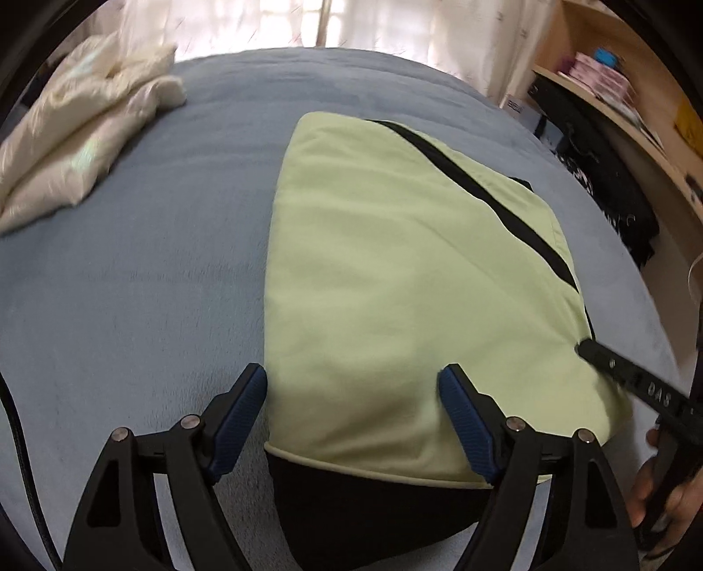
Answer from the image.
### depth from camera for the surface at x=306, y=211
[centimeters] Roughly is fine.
15 centimeters.

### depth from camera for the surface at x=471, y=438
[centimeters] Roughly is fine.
7 centimeters.

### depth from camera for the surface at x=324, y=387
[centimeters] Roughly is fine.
10 centimeters.

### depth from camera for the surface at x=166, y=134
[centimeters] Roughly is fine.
25 centimeters.

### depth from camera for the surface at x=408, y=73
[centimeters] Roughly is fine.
56 centimeters.

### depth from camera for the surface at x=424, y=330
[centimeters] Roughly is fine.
12 centimeters.

